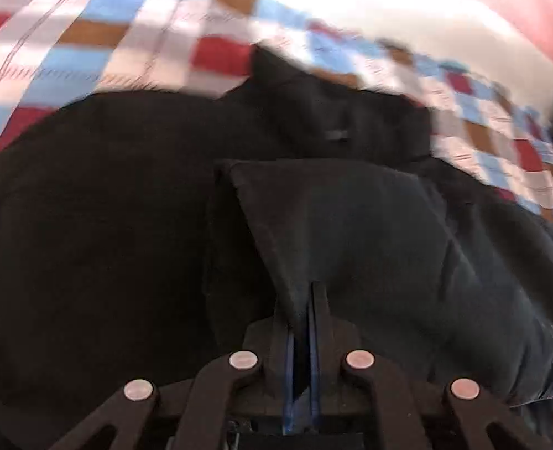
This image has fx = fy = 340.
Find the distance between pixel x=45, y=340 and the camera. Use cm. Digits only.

13.4

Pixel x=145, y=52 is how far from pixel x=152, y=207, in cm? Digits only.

22.0

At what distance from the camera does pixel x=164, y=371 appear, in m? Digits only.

0.152

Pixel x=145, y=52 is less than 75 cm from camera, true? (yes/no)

yes

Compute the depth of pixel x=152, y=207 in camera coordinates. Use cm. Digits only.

19.0

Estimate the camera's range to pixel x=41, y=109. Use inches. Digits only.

9.4

